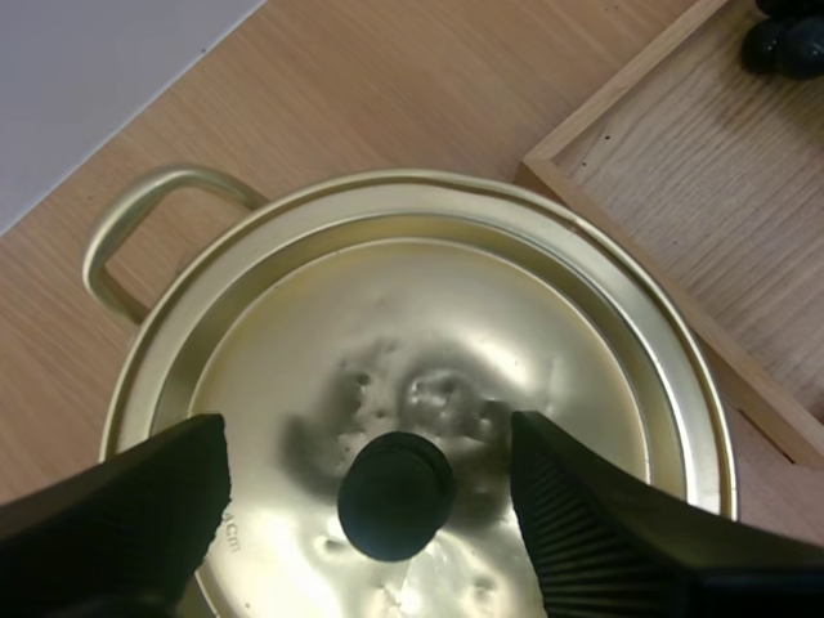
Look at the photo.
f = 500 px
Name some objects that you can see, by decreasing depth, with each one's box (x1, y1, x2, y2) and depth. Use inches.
- wooden tray: [518, 0, 824, 469]; 8.1 in
- black grape: [742, 19, 793, 75]; 7.6 in
- gold metal pot: [84, 166, 736, 617]; 5.5 in

